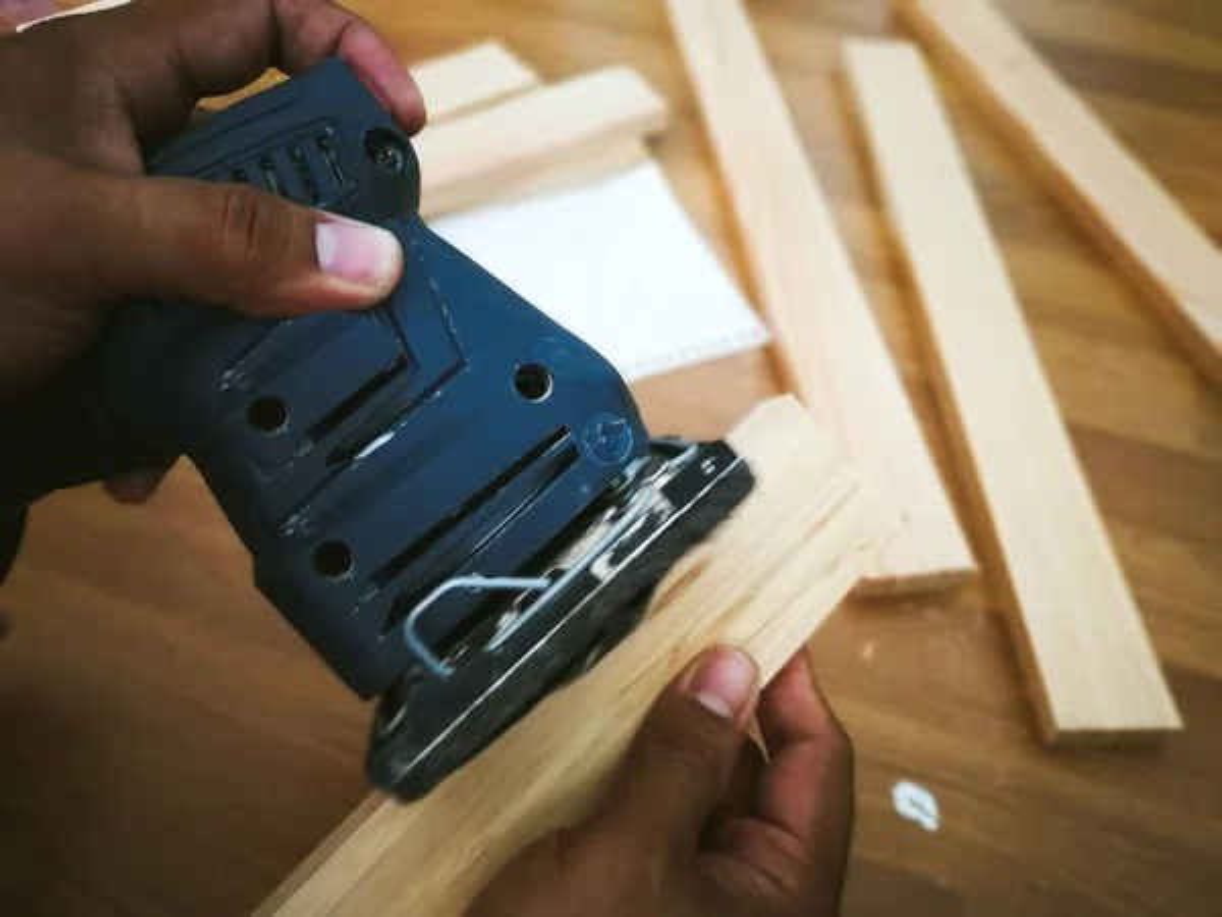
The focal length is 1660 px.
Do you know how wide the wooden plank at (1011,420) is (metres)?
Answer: 0.042 m.
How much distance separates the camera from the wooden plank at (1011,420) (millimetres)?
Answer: 686 mm.
